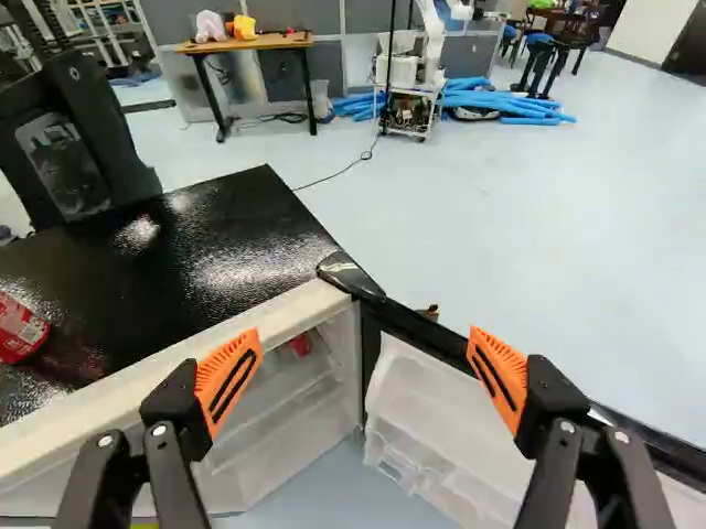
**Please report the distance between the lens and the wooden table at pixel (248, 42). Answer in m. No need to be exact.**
2.06 m

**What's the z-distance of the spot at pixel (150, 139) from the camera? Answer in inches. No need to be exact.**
104 in

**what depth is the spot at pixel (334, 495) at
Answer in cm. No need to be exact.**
83 cm

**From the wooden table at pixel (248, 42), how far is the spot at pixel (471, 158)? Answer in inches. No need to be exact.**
80 in

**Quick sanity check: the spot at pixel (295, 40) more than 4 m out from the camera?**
no

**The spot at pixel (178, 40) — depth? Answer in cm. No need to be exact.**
229 cm

